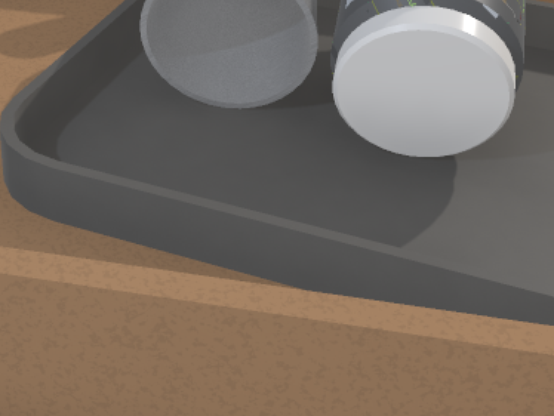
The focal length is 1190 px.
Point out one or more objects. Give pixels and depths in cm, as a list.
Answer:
- jar [433, 2]: 48.8 cm
- tray [378, 193]: 50.8 cm
- cup [239, 11]: 60.0 cm

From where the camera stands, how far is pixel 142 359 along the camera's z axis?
0.35 meters

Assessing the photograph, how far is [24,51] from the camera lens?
23.81 inches

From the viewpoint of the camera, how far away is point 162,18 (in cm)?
55.5

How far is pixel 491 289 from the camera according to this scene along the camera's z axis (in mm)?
426

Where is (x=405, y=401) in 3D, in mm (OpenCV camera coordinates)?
(36, 55, 341)

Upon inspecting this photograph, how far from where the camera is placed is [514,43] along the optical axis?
0.50 meters

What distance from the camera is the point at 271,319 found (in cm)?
33.2

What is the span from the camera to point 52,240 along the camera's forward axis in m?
0.47

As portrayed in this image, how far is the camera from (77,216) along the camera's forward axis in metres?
0.48

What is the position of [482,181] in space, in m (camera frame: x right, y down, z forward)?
(0.088, -0.012, 0.520)
